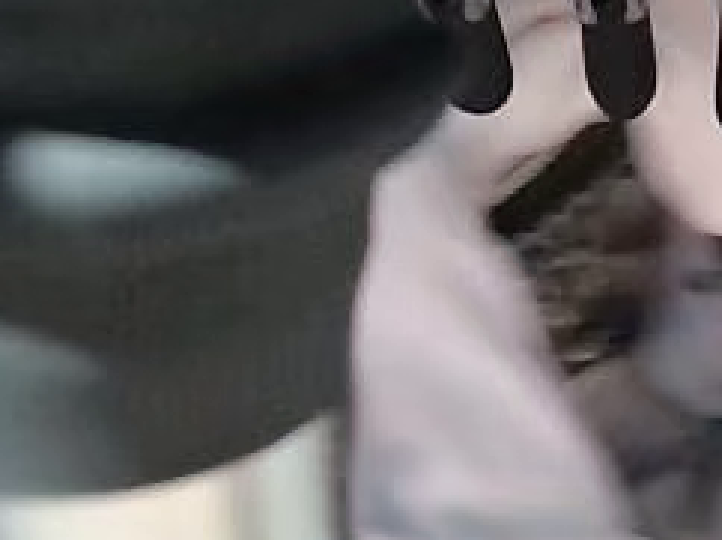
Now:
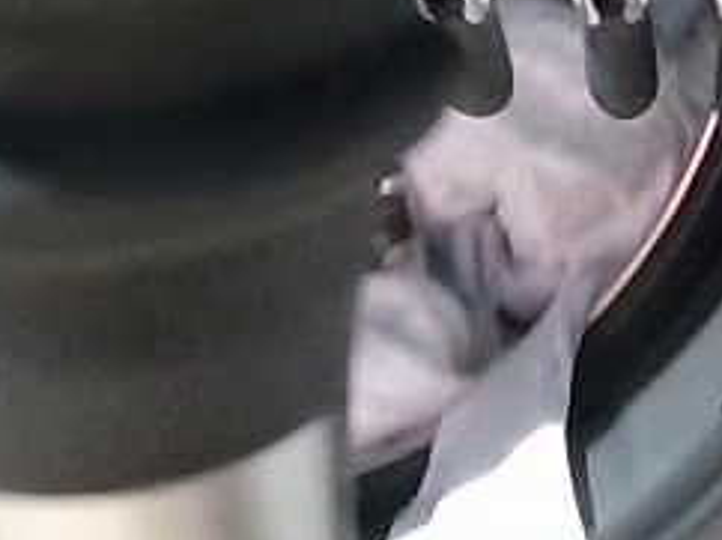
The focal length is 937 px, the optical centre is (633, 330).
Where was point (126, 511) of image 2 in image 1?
on the gripper
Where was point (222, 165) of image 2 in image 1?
on the gripper
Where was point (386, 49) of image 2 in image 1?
on the gripper
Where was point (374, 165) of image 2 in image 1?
on the gripper
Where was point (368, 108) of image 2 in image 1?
on the gripper
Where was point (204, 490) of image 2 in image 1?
on the gripper
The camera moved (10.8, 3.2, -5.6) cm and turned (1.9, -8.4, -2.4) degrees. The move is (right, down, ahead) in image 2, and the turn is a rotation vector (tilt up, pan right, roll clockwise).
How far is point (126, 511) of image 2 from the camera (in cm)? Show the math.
In image 1: it moves with the camera, so can't triangulate
Depth by eye ≈ 6.7 cm
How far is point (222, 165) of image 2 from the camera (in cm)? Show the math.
In image 1: it moves with the camera, so can't triangulate
Depth by eye ≈ 5.6 cm
